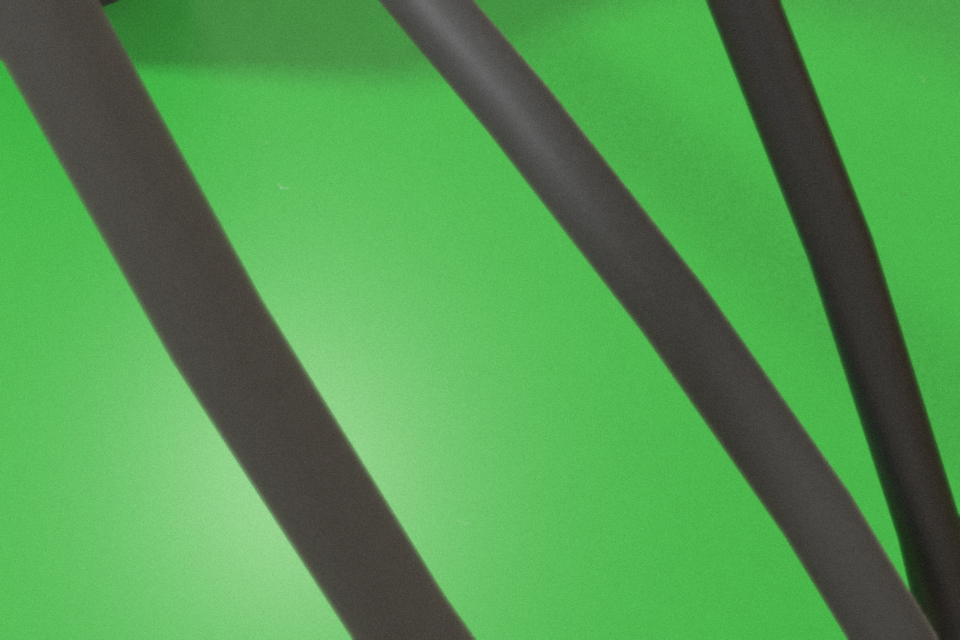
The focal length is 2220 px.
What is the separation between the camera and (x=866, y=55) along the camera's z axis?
0.629m

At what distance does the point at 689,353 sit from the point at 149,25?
1.404 ft

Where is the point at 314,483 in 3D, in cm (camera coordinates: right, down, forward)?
(-1.5, 1.5, 20.7)

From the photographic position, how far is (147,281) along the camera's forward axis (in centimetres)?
19.8

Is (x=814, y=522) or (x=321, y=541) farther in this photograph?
(x=814, y=522)

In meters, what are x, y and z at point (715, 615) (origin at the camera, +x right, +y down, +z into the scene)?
(0.055, 0.070, 0.521)

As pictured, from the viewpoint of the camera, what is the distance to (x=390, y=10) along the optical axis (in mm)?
255

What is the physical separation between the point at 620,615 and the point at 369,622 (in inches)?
12.35

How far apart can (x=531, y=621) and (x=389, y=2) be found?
0.948 ft

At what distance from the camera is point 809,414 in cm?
55.5

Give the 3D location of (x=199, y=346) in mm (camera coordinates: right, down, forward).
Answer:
(-25, 2, 200)

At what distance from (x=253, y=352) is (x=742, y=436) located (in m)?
0.060

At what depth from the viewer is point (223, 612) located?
1.716ft

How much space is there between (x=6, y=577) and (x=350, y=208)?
0.453 feet

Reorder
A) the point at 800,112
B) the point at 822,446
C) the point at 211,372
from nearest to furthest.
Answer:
the point at 211,372 < the point at 800,112 < the point at 822,446

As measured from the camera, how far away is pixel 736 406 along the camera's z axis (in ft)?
0.774

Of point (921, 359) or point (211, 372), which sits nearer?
point (211, 372)

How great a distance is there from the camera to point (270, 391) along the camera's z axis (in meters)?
0.202

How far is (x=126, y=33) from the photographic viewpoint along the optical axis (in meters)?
0.637

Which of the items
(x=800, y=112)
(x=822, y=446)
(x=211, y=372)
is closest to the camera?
(x=211, y=372)

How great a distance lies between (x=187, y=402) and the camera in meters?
0.559

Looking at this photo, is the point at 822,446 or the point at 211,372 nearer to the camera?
the point at 211,372
